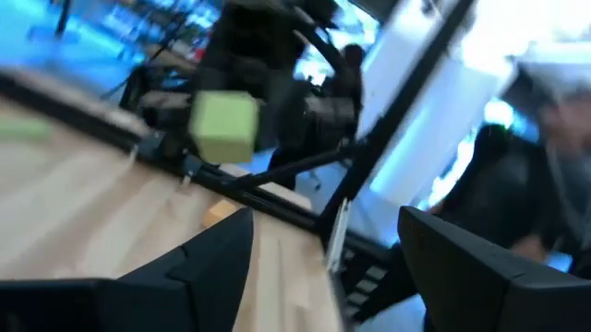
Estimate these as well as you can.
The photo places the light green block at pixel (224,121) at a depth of 16 cm.
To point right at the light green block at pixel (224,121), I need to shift 5 cm left and 3 cm up.
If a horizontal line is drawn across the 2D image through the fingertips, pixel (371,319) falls below it.
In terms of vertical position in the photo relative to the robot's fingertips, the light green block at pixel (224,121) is further up.
